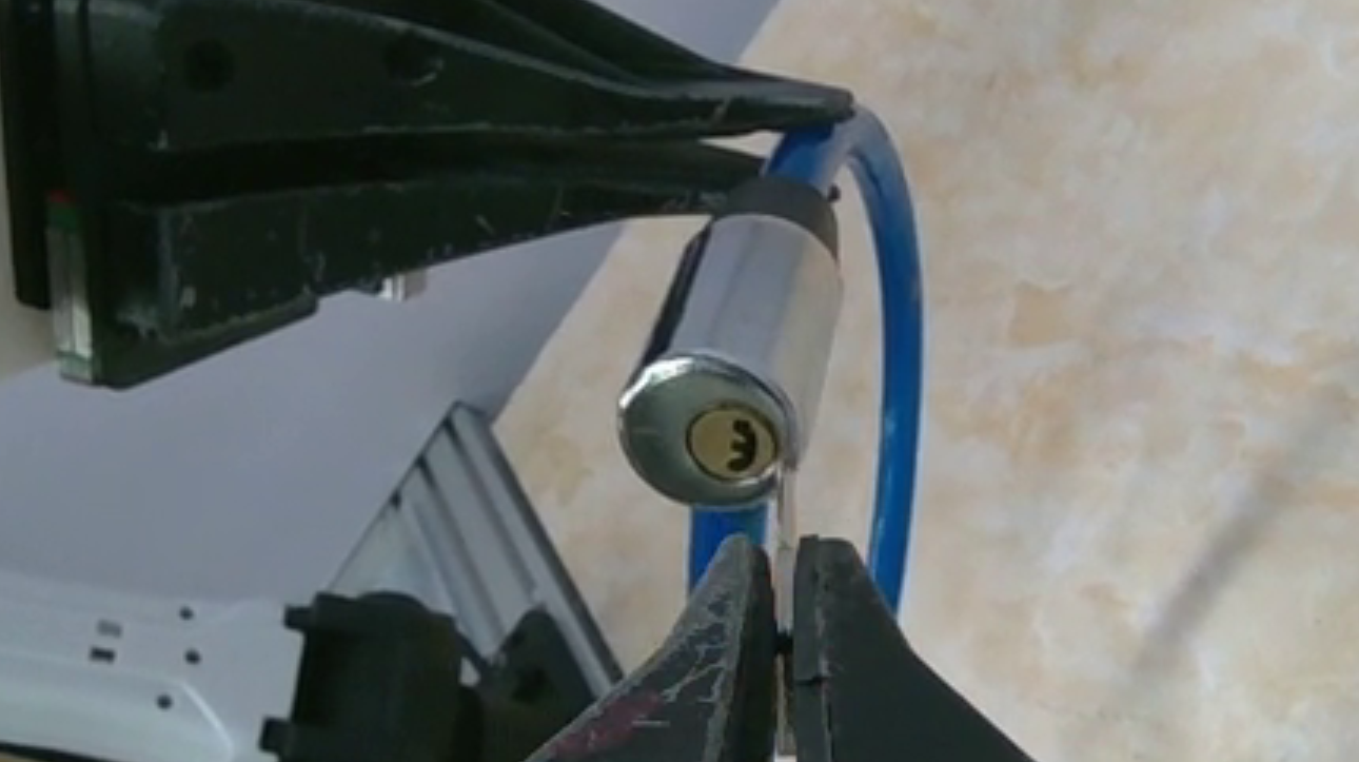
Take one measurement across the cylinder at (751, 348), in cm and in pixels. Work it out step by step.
Real size ≈ 2.4 cm
Opposite edges: (663, 309), (822, 379)
Size in the image = √((822 − 663)² + (379 − 309)²) = 174 px
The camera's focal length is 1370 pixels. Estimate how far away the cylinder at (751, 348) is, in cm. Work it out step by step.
Depth = focal length × real size ÷ size in the image = 1370 × 2.4 ÷ 174 = 18.9 cm
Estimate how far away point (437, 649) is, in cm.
55.2
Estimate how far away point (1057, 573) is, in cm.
47.8
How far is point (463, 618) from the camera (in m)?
0.744
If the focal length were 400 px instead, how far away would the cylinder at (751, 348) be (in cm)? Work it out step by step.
Depth = focal length × real size ÷ size in the image = 400 × 2.4 ÷ 174 = 5.5 cm
